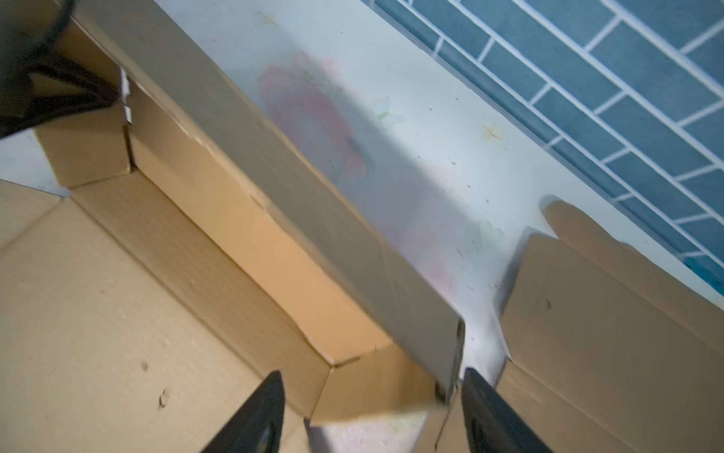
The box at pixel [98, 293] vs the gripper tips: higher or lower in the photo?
Higher
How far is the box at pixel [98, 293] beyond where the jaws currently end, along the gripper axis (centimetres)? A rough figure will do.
About 11 cm
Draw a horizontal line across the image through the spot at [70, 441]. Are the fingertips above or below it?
Above
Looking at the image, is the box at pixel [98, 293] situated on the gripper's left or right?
Left
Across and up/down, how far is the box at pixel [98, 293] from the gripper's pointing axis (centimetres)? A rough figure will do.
Left 22 cm and down 4 cm
